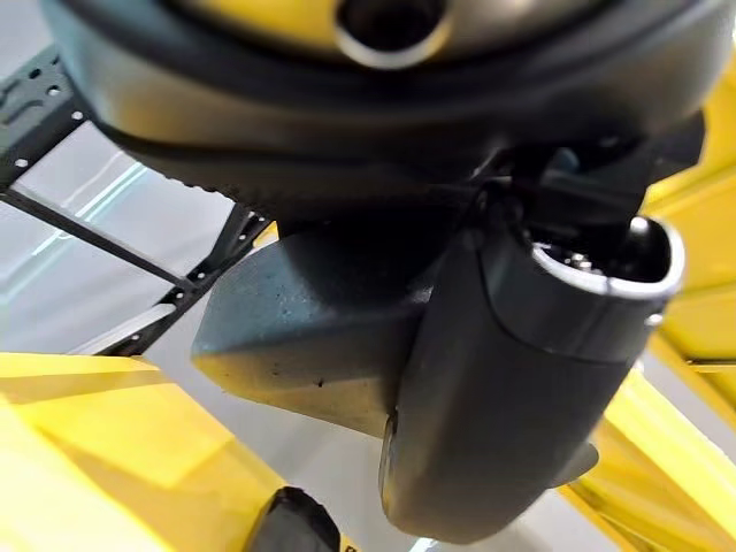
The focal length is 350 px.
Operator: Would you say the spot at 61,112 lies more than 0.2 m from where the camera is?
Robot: Yes
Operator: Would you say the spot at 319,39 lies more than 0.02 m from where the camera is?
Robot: Yes
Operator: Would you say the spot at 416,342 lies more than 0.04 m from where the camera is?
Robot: Yes
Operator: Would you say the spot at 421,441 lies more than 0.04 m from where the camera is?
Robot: Yes
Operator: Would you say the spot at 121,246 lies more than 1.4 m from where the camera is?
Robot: No
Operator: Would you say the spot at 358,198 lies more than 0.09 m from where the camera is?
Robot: No
